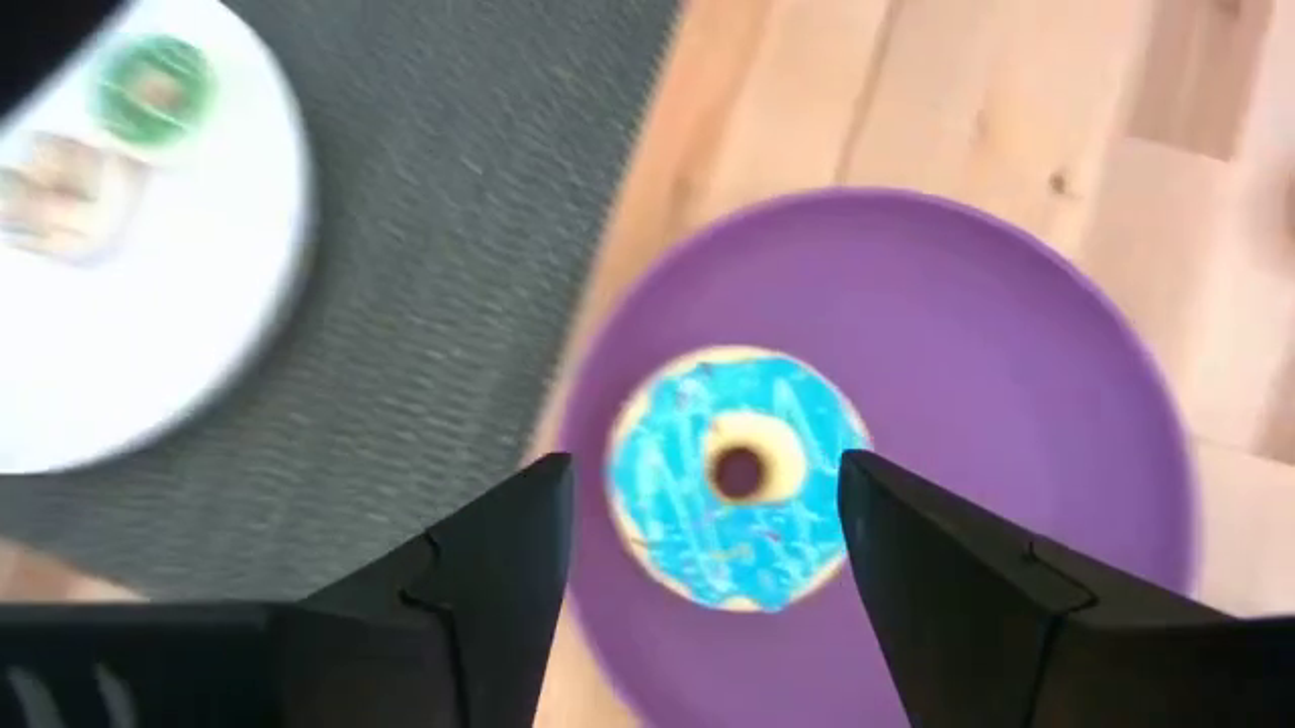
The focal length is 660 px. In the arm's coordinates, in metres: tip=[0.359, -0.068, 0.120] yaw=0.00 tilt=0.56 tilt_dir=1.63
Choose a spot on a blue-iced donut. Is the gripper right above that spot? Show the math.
Blue-iced donut: pixel (735, 431)
Spot straight below the gripper: (697, 499)
Error right in the image ≈ 0.011 m
Error up in the image ≈ 0.020 m
Image right, in the arm's axes = (cos(yaw), sin(yaw)) = (cos(0.00), sin(0.00)) = (1.000, 0.000)
Image up, in the arm's axes = (-sin(yaw), cos(yaw)) = (0.000, 1.000)
Move = error right × image right + error up × image up = 0.011 × (1.000, 0.000) + 0.020 × (0.000, 1.000) = (0.011, 0.020) m
New position = tip + move = (0.359, -0.068) + (0.011, 0.020) = (0.370, -0.048) m
Distance to move = √(0.011² + 0.020²) = 0.023 m
Lined up (within 0.02 m)? 0.023 ≥ 0.02, so no
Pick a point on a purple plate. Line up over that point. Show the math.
Purple plate: pixel (986, 362)
Spot straight below the gripper: (697, 499)
Error right in the image ≈ 0.099 m
Error up in the image ≈ 0.046 m
Image right, in the arm's axes = (cos(yaw), sin(yaw)) = (cos(0.00), sin(0.00)) = (1.000, 0.000)
Image up, in the arm's axes = (-sin(yaw), cos(yaw)) = (0.000, 1.000)
Move = error right × image right + error up × image up = 0.099 × (1.000, 0.000) + 0.046 × (0.000, 1.000) = (0.099, 0.046) m
New position = tip + move = (0.359, -0.068) + (0.099, 0.046) = (0.458, -0.022) m
Distance to move = √(0.099² + 0.046²) = 0.109 m
Lined up to begin with (within 0.02 m)? 0.109 ≥ 0.02, so no
